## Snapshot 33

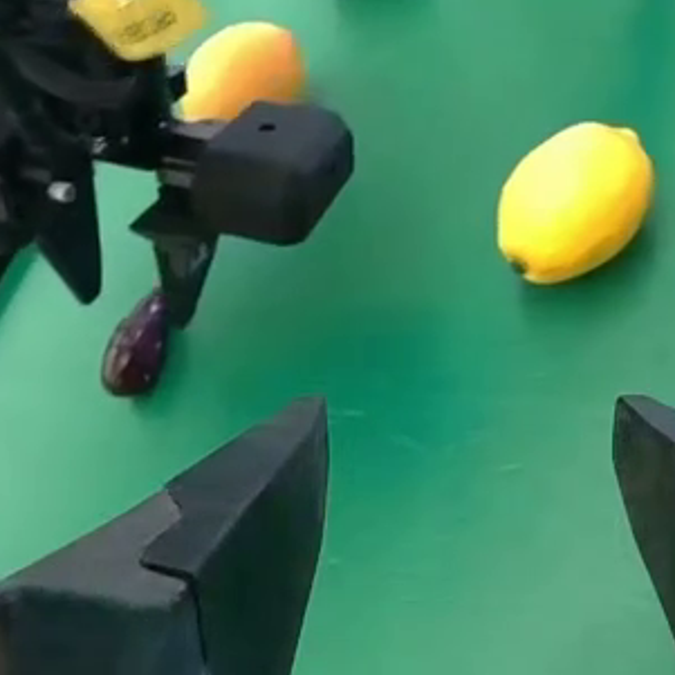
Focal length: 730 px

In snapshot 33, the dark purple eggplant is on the left.
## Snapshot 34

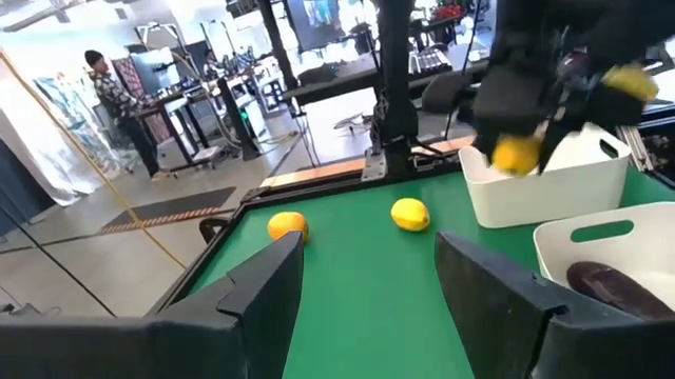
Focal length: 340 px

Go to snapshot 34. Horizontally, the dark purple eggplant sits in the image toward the right.
